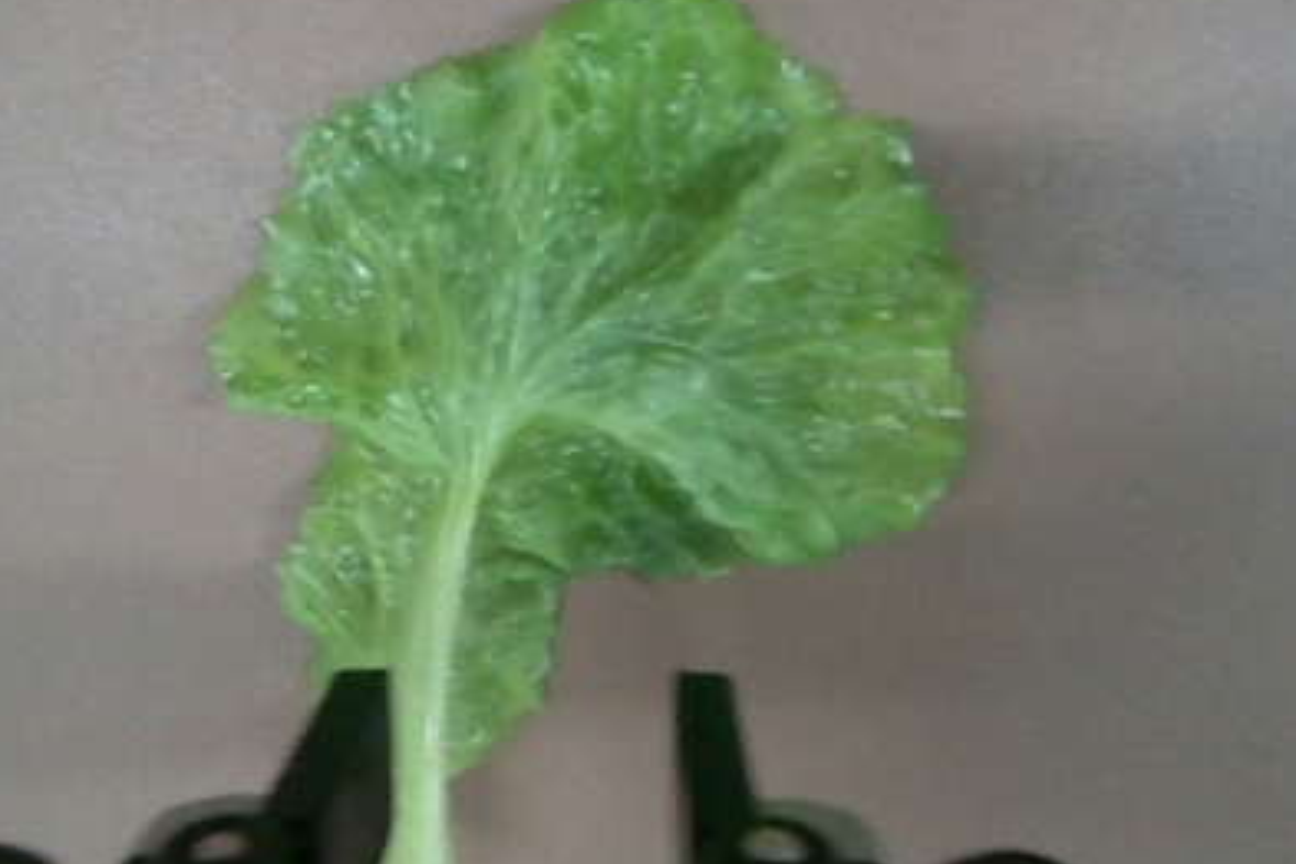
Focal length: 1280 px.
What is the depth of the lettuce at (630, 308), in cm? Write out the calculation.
Physical size ≈ 14.0 cm
Opposite edges: (287, 606), (853, 115)
Size in the image = √((853 - 287)² + (606 - 115)²) = 749 px
Depth = focal length × physical size / size in the image = 1280 × 14.0 / 749 = 23.9 cm
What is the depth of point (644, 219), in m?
0.230
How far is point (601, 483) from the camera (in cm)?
23.7
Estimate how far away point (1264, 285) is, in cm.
24.4
